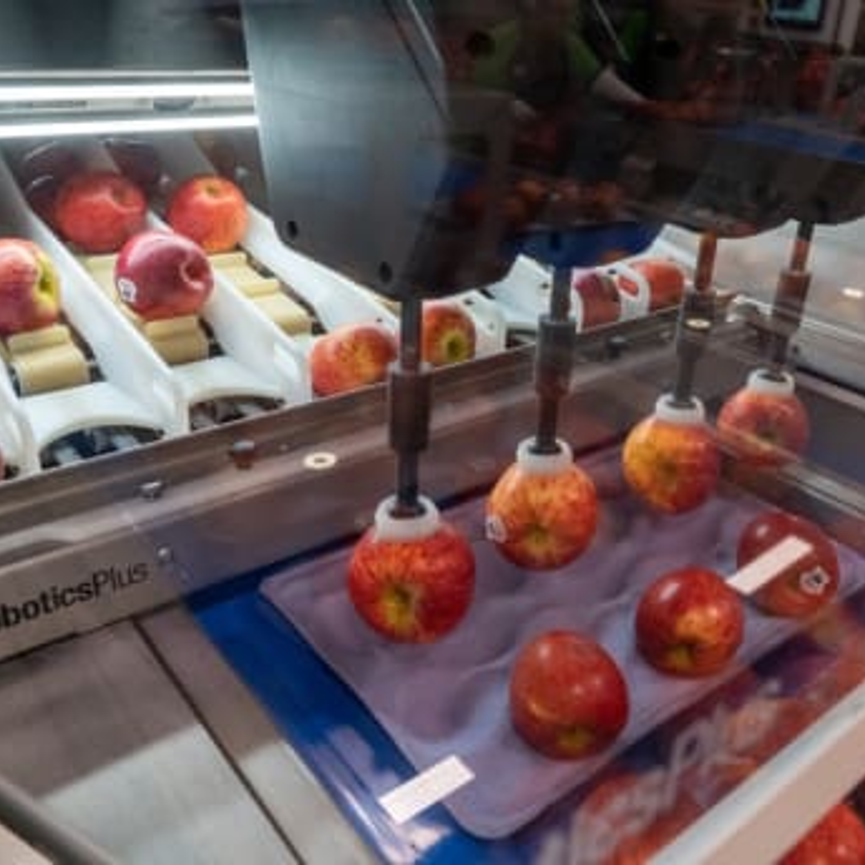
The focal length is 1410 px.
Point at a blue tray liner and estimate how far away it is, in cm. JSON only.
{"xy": [504, 622], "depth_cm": 90.9}
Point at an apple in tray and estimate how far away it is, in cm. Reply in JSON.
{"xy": [411, 577], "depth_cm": 84.6}
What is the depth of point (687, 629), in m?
0.868
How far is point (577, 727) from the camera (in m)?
0.794
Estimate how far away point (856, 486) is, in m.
1.131
